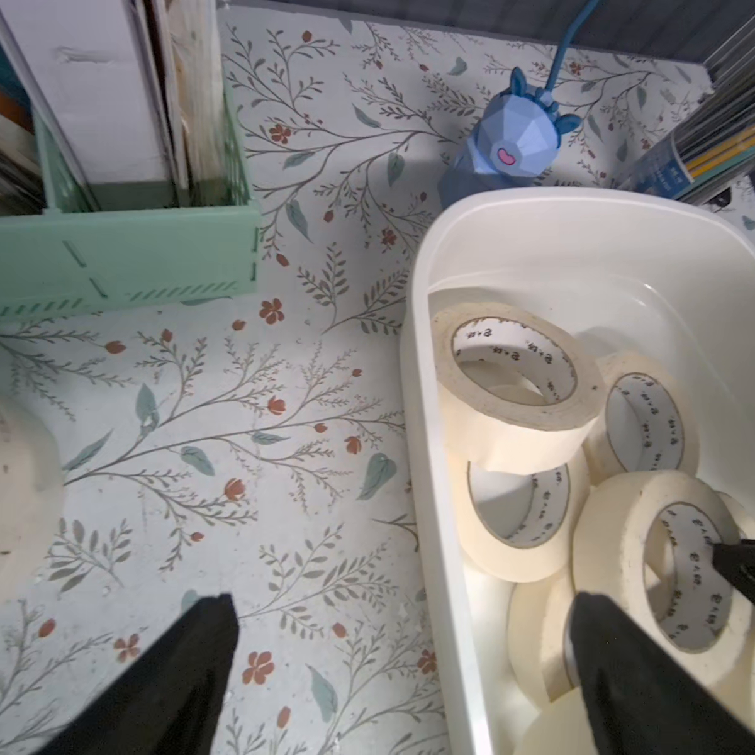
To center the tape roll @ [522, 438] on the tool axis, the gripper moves 7 cm right and 5 cm down.
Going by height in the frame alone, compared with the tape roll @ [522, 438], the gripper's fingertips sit lower.
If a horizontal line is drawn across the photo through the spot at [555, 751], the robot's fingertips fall above it.
